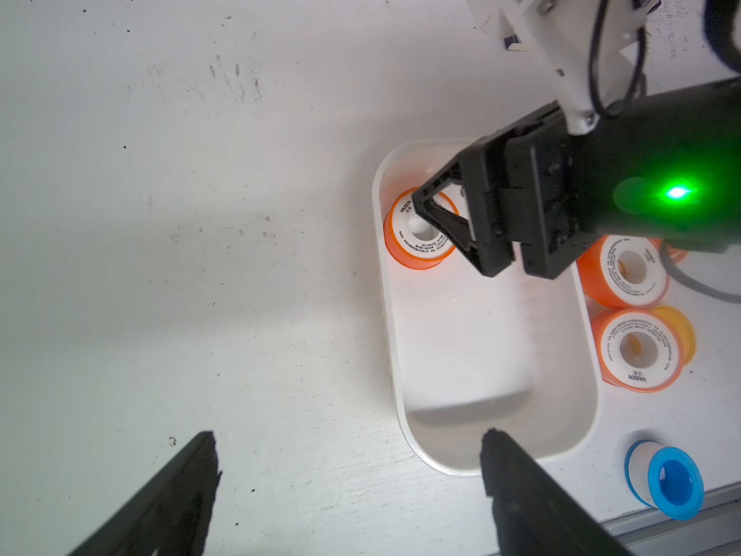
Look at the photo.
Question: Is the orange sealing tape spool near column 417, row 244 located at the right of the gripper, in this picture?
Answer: Yes.

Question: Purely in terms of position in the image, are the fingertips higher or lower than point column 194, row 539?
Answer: Higher.

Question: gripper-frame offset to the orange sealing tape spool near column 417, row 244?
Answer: 52mm right / 26mm down / 208mm forward.

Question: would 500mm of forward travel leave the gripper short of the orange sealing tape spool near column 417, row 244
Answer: No.

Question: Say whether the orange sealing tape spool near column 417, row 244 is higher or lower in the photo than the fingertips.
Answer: Higher.

